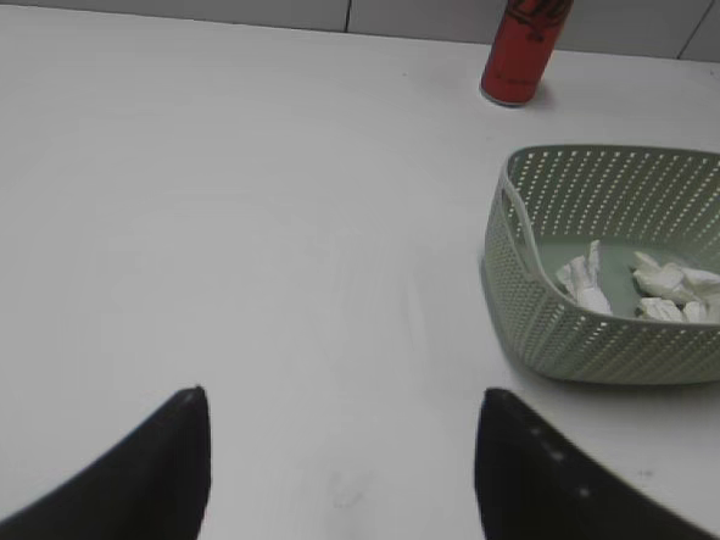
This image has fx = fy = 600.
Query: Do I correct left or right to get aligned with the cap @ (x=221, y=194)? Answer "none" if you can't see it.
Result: none
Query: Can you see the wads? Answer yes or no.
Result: yes
